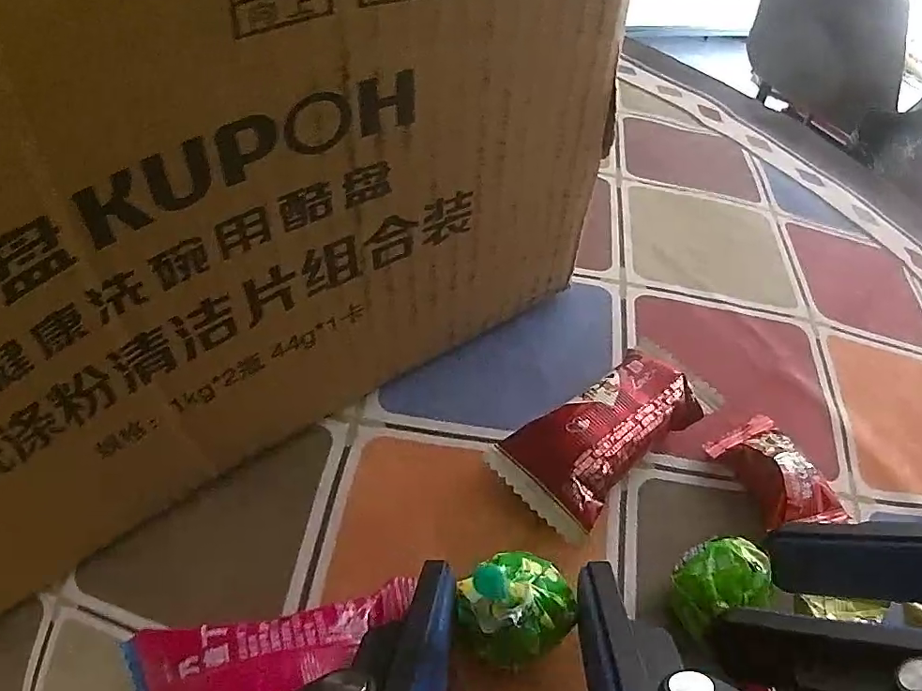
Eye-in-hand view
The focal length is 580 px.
The way the pink wrapper at (x=218, y=672) must go, vertically in the frame, to land at the cardboard box at (x=212, y=118) is up.
the green-wrapped lollipop at (x=514, y=608) is the destination; in depth from the camera, the cardboard box at (x=212, y=118) goes farther
If the robot picked up the pink wrapper at (x=218, y=672), it would carry it to the green-wrapped lollipop at (x=514, y=608) by moving it to the right in the frame.
In this shot, the vertical image direction of the green-wrapped lollipop at (x=514, y=608) with respect to the cardboard box at (x=212, y=118) is down.
The photo shows the green-wrapped lollipop at (x=514, y=608), relative to the cardboard box at (x=212, y=118), on the right.
